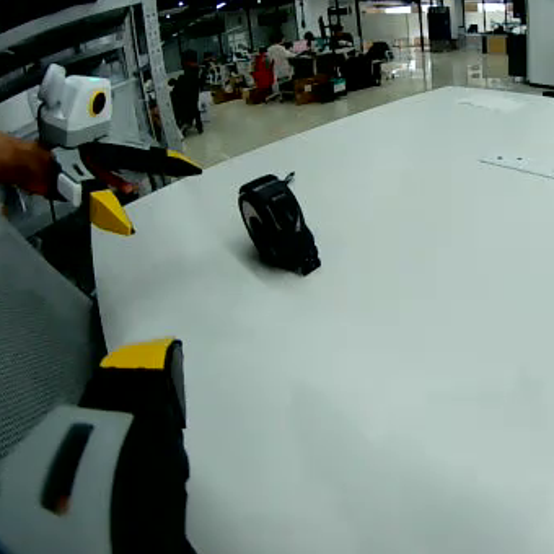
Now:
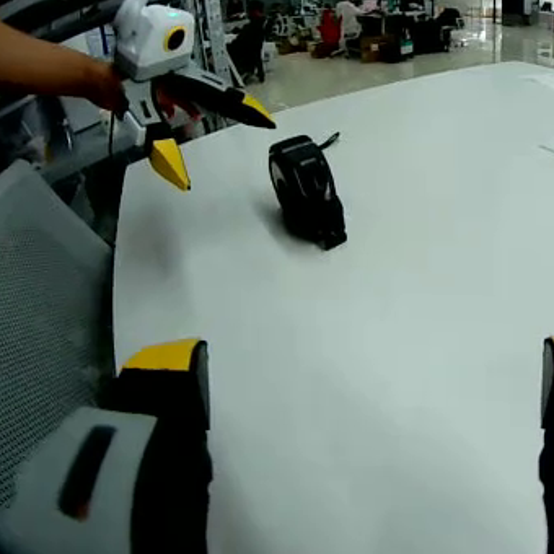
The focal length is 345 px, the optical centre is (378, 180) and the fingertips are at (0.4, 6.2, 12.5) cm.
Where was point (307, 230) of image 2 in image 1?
[284, 260]
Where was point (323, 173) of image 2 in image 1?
[293, 206]
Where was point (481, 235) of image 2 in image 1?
[442, 245]
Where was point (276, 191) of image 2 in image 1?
[248, 228]
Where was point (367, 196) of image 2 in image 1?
[331, 225]
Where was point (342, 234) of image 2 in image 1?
[316, 260]
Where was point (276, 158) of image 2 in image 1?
[247, 198]
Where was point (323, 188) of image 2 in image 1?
[294, 220]
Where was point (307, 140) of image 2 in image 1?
[273, 179]
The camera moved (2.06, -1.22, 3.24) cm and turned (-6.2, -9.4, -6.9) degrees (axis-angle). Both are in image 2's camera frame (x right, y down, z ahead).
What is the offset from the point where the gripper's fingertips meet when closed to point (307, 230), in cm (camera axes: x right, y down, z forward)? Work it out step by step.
Match in image 1: (284, 260)
Lens distortion: too large to triangulate
Estimated depth: about 31.9 cm
Right of the camera: about -6.8 cm
Down from the camera: about 4.8 cm
From the fingertips = (right, down, depth) - fingertips = (-6.8, 4.8, 31.9) - (0.4, 6.2, 12.5) = (-7.2, -1.4, 19.4) cm
Would the fingertips close on that exact spot? no
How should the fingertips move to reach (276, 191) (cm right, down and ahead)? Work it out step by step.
Match in image 1: (248, 228)
Lens distortion: too large to triangulate
Estimated depth: about 35.0 cm
Right of the camera: about -10.7 cm
Down from the camera: about 1.2 cm
From the fingertips = (right, down, depth) - fingertips = (-10.7, 1.2, 35.0) - (0.4, 6.2, 12.5) = (-11.1, -5.0, 22.5) cm
Would the fingertips close on that exact spot? no
